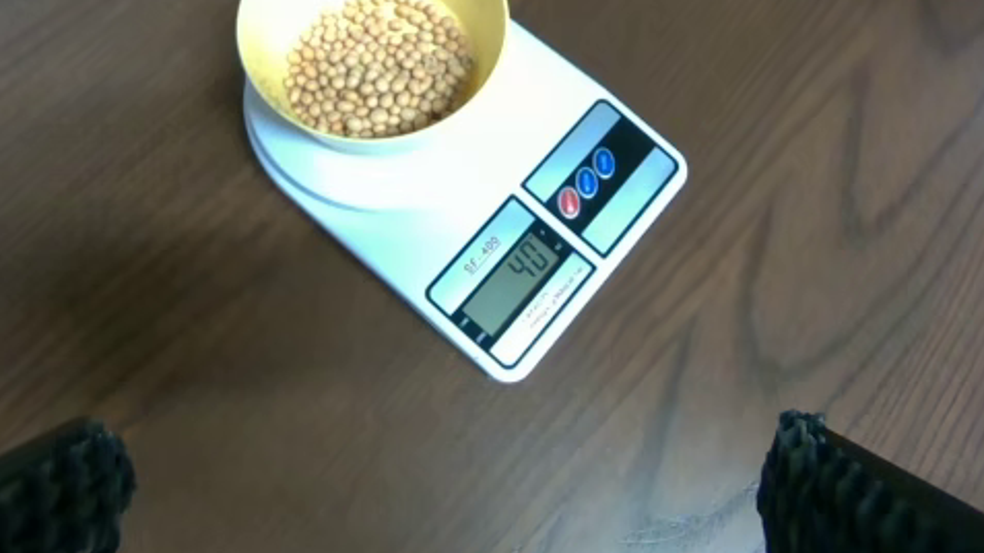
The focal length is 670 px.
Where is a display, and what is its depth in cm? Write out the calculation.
Position in the image: (512, 283)
Opposite edges: (476, 325), (546, 243)
Size in pixels = sqrt((546 - 476)**2 + (325 - 243)**2) = 108 px
Physical size ~ 5.3 cm
Distance from the camera = focal length * physical size / size in pixels = 670 * 5.3 / 108 = 32.9 cm
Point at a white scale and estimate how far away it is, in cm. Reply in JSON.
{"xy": [494, 221], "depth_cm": 32.9}
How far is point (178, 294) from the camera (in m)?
0.337
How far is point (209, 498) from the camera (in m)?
0.306
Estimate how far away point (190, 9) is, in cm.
39.2
